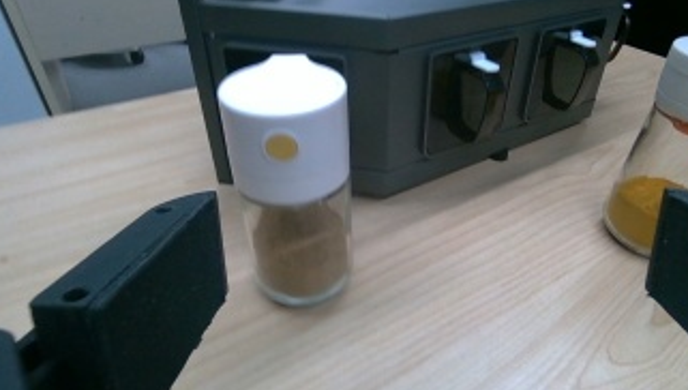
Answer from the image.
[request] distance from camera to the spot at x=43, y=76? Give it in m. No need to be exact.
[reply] 1.54 m
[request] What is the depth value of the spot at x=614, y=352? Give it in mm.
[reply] 282 mm
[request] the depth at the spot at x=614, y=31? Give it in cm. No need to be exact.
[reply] 44 cm
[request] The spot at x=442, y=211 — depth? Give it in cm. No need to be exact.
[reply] 40 cm
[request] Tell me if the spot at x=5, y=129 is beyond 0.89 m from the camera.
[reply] no
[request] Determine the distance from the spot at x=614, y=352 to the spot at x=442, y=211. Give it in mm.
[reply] 169 mm
